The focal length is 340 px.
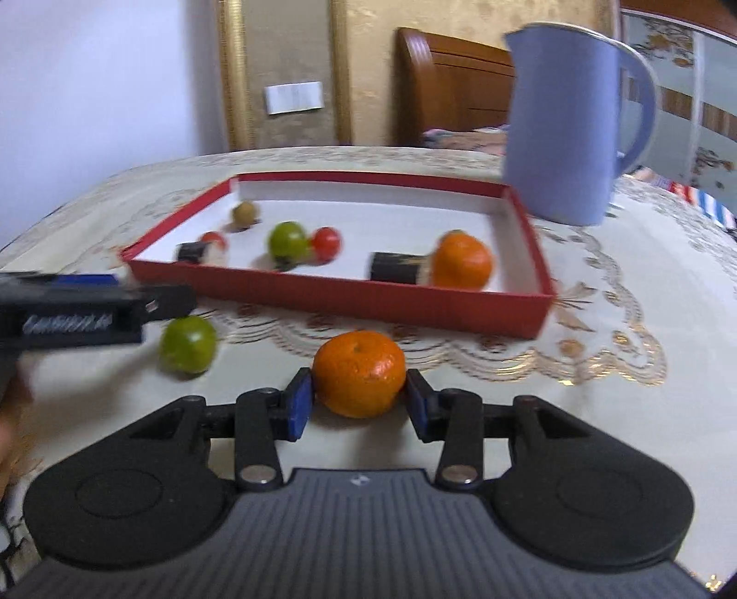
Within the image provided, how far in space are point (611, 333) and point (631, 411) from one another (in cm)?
6.7

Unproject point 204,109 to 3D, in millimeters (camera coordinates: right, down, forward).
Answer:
(-469, -560, 872)

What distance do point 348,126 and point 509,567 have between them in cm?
118.1

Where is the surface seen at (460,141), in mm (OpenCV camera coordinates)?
(334, -491, 1013)

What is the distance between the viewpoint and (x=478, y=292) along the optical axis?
178mm

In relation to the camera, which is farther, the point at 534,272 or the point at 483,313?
the point at 534,272

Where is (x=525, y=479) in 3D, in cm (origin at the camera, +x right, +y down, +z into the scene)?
(3.1, 3.4, 5.1)

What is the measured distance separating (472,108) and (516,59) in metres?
1.04

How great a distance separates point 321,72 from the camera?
3.013ft

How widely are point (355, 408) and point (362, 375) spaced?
1.4 centimetres

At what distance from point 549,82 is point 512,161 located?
11.1cm

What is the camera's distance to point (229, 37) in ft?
2.33

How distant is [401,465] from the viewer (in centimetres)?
13.5

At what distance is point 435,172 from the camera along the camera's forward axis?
0.48 m

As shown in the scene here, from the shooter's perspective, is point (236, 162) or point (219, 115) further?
point (219, 115)

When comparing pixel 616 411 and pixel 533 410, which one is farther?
pixel 616 411

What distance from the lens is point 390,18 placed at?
0.96 m

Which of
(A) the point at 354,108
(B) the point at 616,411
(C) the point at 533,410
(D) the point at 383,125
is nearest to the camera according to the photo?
(C) the point at 533,410

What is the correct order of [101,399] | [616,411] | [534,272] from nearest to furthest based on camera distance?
[616,411] < [101,399] < [534,272]

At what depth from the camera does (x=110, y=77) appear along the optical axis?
0.65 m

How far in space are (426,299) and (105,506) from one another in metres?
0.17

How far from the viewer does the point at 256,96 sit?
86.2cm

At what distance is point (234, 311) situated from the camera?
0.23 metres
